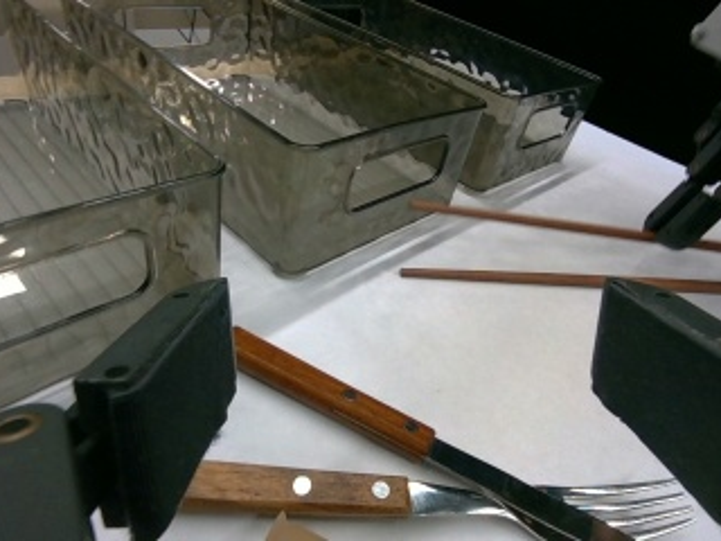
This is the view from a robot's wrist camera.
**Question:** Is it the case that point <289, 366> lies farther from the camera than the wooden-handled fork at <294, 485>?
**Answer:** yep

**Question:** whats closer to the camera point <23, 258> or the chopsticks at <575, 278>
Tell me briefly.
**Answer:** Going with point <23, 258>.

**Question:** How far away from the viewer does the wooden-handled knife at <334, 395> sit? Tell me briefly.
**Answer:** Estimated at 7.7 inches.

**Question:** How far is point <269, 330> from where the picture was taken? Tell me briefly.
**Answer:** It's 9.0 inches away.

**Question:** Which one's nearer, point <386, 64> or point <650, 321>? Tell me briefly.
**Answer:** The nearer one is point <650, 321>.

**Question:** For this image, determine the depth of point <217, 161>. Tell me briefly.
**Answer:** 7.5 inches.

